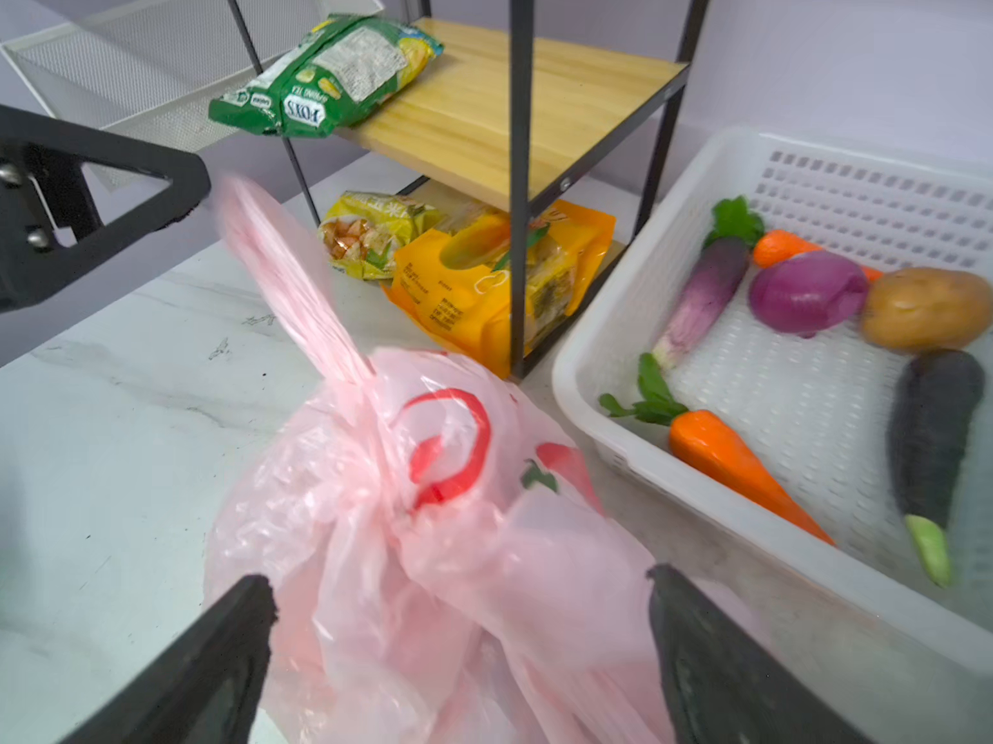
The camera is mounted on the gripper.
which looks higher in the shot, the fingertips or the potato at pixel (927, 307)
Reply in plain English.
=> In the shot, the potato at pixel (927, 307) appears higher than the fingertips.
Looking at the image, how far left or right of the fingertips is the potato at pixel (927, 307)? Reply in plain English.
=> Lining my fingers up with the potato at pixel (927, 307) takes a sideways move of 0.343 meters right.
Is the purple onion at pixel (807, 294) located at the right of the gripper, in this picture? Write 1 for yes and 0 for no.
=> 1
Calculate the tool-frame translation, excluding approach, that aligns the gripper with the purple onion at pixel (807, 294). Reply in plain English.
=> To line the gripper up with the purple onion at pixel (807, 294) in its own frame, it should move 0.272 meters right and 0.028 meters down.
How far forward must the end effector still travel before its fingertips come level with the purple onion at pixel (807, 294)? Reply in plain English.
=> The purple onion at pixel (807, 294) lies ahead of the gripper tips, along the gripper axis, by 0.245 meters.
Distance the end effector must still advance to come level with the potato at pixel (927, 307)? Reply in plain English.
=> Along the tool axis, the potato at pixel (927, 307) sits beyond the tool tip by 0.222 meters.
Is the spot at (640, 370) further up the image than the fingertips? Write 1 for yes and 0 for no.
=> 1.
